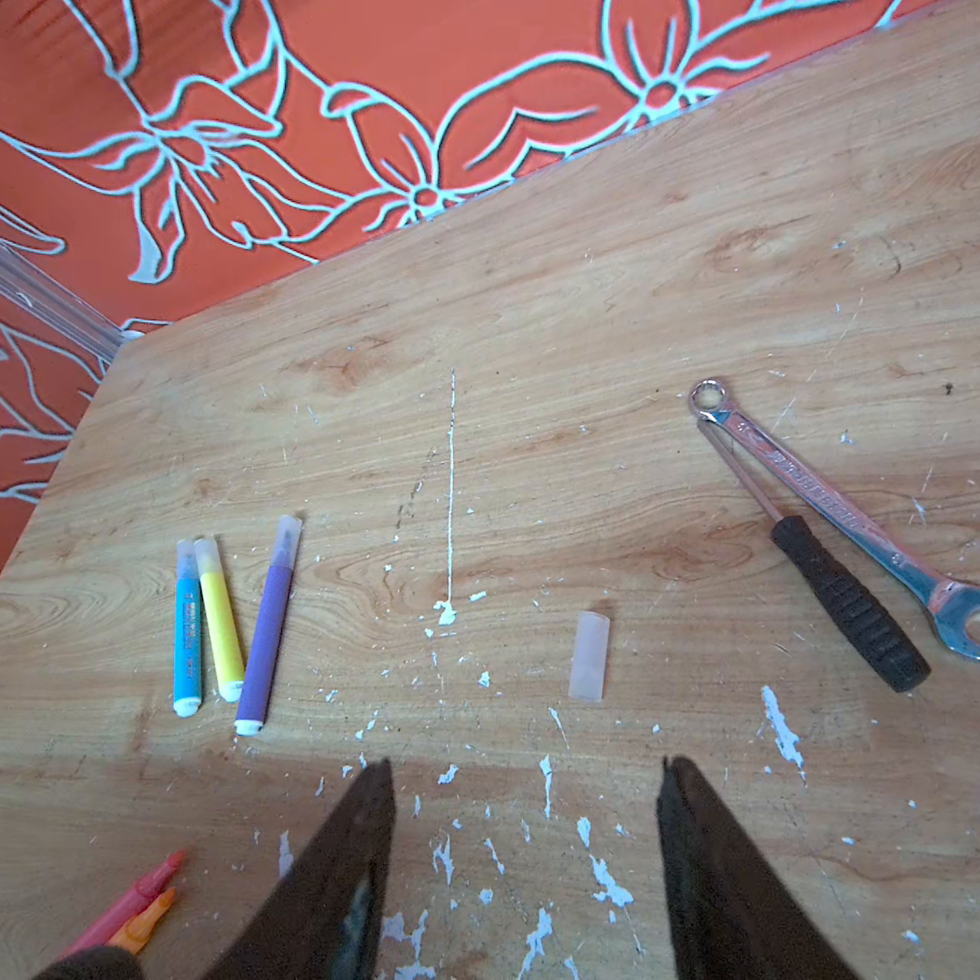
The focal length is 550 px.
(1) If this photo were printed on thin paper and viewed from the printed side, on which side would the blue pen near (189, 627) be: left or right?
A) right
B) left
Solution: B) left
(2) Someone behind the camera is looking at the wrench near (857, 517). Which way should they turn their head to see the blue pen near (189, 627), left or right?
A) right
B) left
Solution: B) left
(3) In the camera image, which side of the wrench near (857, 517), left or right, is the one farther from the gripper?
A) left
B) right
Solution: B) right
